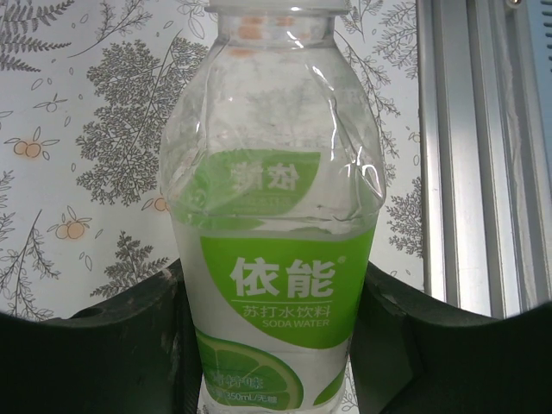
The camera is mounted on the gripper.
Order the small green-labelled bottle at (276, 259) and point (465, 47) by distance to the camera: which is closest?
The small green-labelled bottle at (276, 259) is nearer the lens.

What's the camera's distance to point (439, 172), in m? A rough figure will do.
About 0.23 metres.

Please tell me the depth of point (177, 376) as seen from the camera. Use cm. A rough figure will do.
The camera is 9 centimetres from point (177, 376).

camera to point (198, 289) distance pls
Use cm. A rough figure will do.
Depth: 9 centimetres.

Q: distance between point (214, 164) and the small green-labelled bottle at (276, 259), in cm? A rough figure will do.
Estimated: 3 centimetres.

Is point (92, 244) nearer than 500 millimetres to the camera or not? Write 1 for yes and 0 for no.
1

